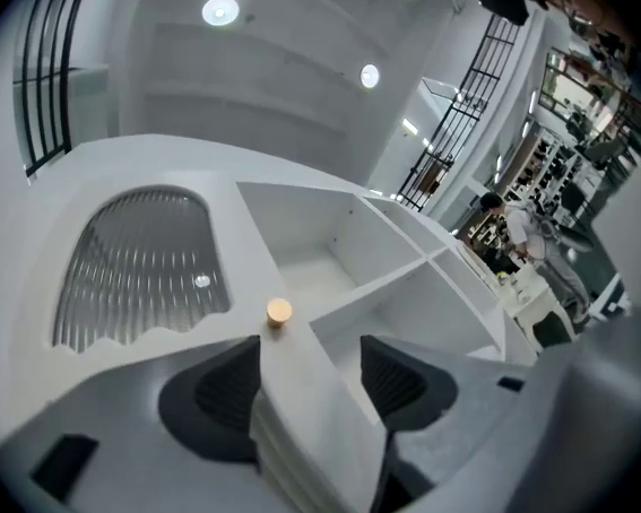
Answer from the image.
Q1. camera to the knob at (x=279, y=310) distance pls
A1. 13.4 centimeters

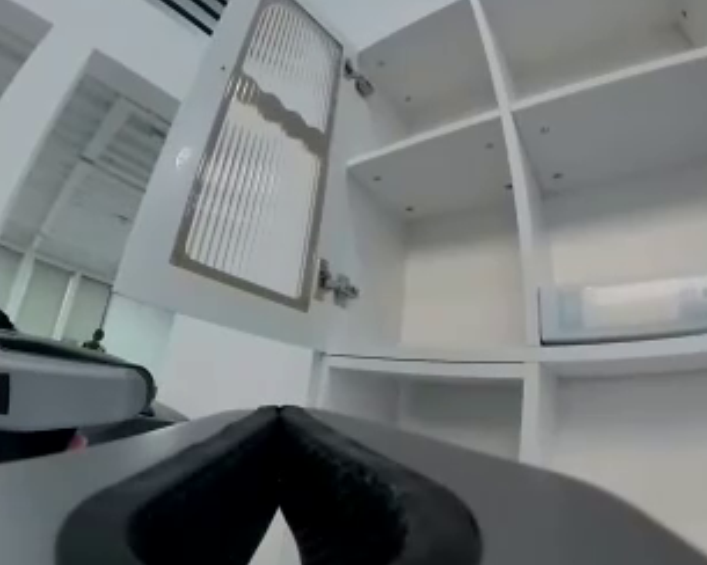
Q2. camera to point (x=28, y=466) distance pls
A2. 5.1 centimeters

